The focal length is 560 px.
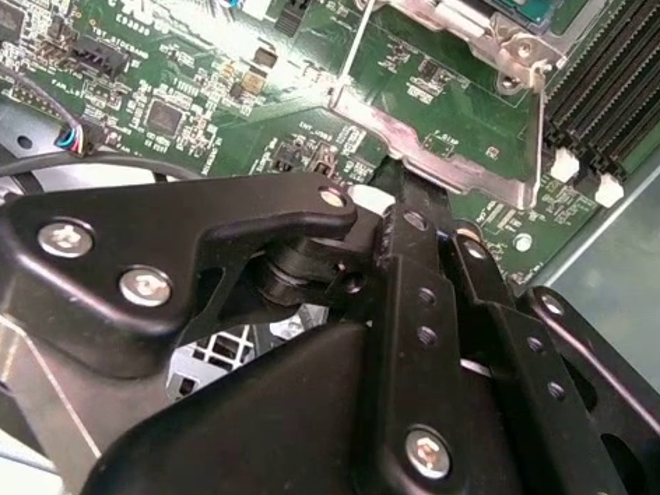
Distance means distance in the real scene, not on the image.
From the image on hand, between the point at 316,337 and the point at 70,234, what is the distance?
0.036 metres

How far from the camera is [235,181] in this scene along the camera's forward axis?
4.09 inches

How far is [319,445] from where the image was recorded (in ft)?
0.216

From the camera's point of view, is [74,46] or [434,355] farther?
[74,46]

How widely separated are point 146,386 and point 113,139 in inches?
6.34

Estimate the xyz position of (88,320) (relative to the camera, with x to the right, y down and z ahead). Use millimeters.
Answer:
(-28, 8, 67)

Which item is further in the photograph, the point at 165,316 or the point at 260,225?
the point at 260,225

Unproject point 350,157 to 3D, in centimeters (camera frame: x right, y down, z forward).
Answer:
(0.8, -3.4, 20.7)

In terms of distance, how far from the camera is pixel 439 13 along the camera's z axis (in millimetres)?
169

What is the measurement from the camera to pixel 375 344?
0.265ft

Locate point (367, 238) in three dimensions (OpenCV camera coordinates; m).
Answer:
(0.008, -0.002, 0.118)

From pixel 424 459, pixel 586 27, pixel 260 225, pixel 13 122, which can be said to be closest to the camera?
pixel 424 459

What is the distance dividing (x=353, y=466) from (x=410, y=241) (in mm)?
56

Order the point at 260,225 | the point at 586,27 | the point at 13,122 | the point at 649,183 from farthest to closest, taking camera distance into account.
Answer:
the point at 13,122 > the point at 649,183 > the point at 586,27 > the point at 260,225

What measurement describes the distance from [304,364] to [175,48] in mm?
148

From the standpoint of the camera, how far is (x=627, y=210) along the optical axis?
200mm

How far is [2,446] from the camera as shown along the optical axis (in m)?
0.193

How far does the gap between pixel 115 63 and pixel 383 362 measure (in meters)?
0.163

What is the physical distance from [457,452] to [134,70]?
0.176 meters

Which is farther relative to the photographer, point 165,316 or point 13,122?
point 13,122

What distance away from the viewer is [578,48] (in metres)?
0.175

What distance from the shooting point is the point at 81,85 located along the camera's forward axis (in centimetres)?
20.0

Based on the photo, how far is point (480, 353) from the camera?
98mm
